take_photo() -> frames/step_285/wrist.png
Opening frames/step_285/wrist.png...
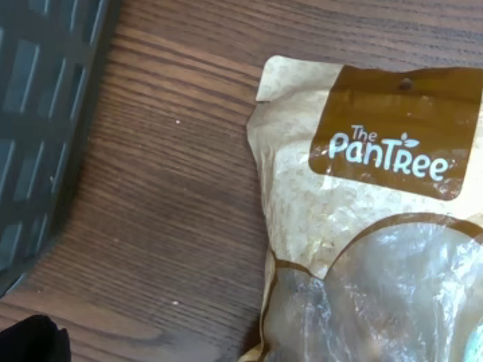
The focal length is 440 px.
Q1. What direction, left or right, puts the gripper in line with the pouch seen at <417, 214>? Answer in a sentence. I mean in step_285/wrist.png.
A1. To reach the pouch seen at <417, 214>, the hand has to go right.

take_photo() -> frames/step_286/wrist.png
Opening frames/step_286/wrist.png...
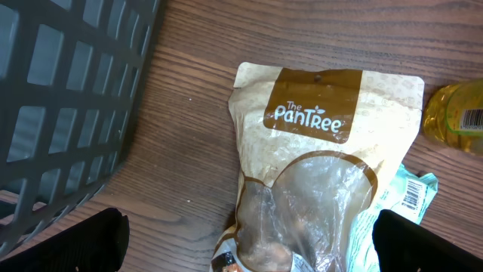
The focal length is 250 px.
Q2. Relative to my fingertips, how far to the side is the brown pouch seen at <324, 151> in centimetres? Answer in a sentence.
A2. The sideways correction needed to align the end effector with the brown pouch seen at <324, 151> is 6.6 cm to the right.

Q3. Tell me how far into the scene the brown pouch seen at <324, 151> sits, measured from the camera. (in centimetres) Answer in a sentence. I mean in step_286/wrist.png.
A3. The distance from the camera to the brown pouch seen at <324, 151> is 19.4 cm.

